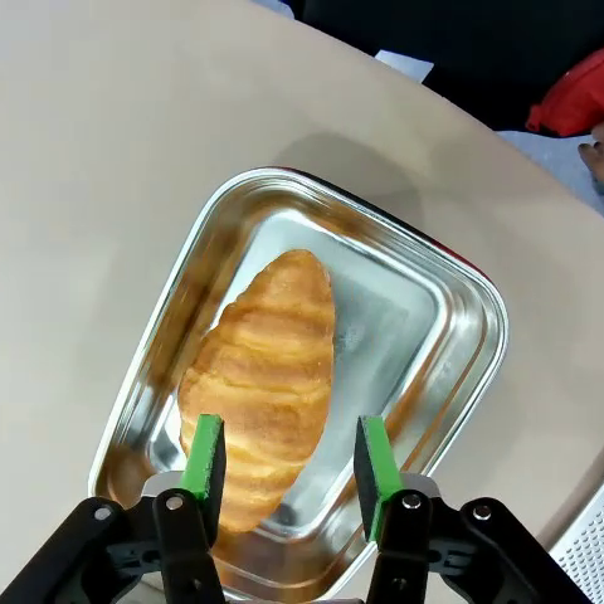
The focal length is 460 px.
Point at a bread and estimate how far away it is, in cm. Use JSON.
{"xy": [261, 370], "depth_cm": 18.6}
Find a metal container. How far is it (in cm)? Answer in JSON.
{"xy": [420, 317], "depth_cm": 21.2}
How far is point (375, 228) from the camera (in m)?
0.168
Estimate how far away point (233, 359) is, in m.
0.188
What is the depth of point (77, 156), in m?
0.213
